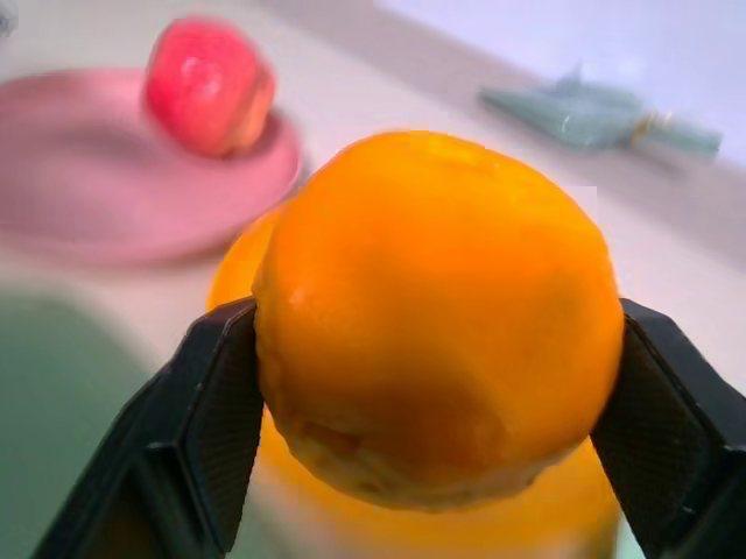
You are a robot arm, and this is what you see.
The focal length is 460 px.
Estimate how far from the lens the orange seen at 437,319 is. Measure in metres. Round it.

about 0.06 metres

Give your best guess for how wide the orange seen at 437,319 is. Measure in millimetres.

about 60 millimetres

